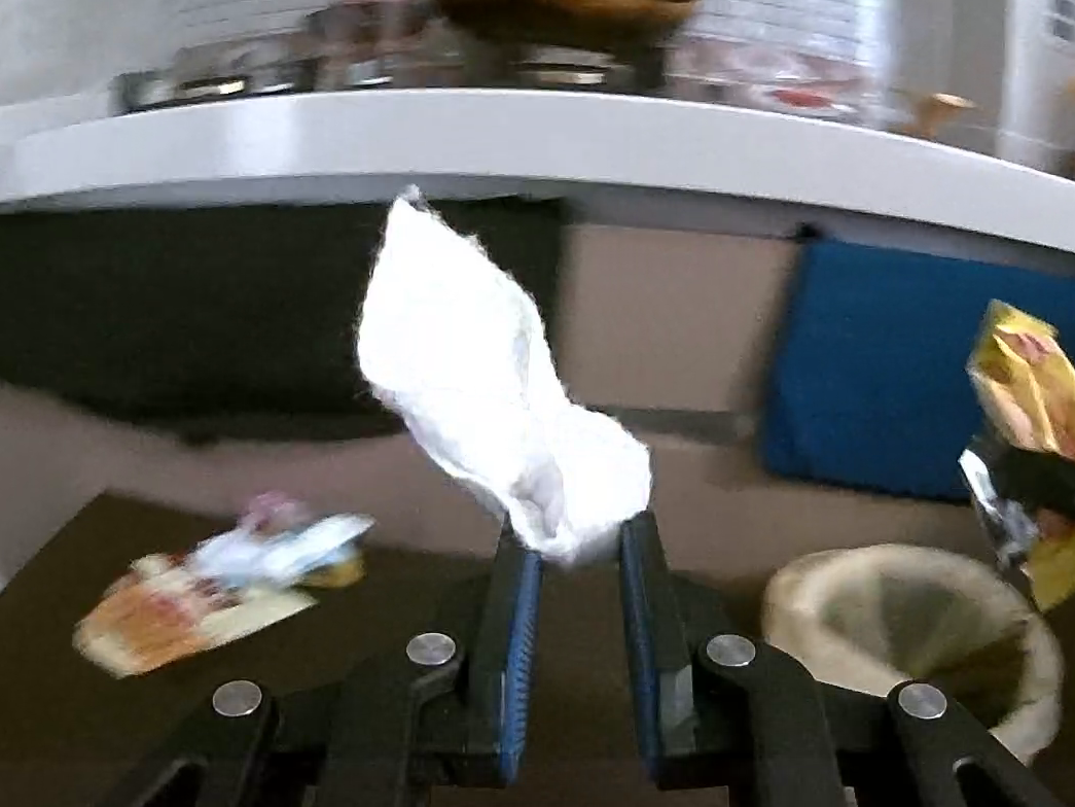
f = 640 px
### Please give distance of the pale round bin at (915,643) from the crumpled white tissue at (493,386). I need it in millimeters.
501

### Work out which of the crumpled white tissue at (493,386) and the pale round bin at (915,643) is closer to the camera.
crumpled white tissue

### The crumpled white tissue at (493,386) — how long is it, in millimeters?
70

